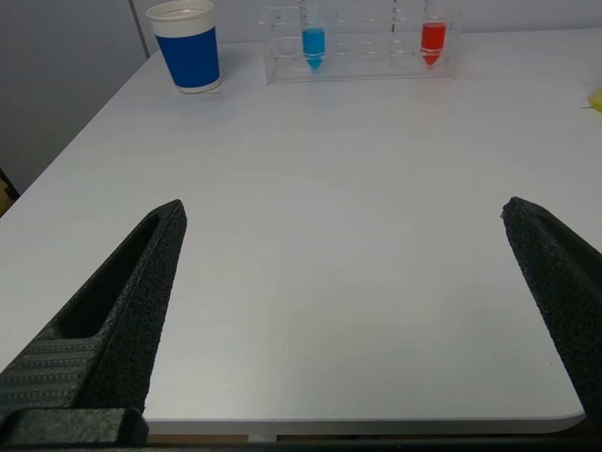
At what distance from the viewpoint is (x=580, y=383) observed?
83 millimetres

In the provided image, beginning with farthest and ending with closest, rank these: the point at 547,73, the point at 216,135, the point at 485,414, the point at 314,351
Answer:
the point at 547,73, the point at 216,135, the point at 314,351, the point at 485,414

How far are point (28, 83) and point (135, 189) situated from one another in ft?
1.984

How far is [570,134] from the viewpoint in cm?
38.1

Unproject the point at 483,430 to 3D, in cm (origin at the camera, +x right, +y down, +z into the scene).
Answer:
(9.5, 10.6, 20.5)

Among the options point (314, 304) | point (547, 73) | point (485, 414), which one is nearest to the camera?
point (485, 414)

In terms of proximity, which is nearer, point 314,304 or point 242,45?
point 314,304

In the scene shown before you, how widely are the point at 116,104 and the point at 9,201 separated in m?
1.514

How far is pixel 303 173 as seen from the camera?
0.366 metres

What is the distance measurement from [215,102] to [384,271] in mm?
323

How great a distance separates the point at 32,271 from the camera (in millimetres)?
303

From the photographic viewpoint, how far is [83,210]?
0.351 meters

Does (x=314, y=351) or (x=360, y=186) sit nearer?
(x=314, y=351)

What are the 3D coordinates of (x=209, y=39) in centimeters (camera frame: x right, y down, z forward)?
(-10.8, -22.0, 47.9)

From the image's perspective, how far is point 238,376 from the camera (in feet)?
0.747

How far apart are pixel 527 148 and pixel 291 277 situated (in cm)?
26.1

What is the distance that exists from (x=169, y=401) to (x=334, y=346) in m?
0.095

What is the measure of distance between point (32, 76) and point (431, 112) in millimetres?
744

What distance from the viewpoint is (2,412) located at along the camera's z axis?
6.3 cm

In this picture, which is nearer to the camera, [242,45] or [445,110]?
[445,110]

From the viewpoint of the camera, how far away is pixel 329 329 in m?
0.244

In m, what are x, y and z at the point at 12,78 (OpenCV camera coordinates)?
(-0.544, -0.278, 0.779)

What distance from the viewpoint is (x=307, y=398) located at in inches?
8.45
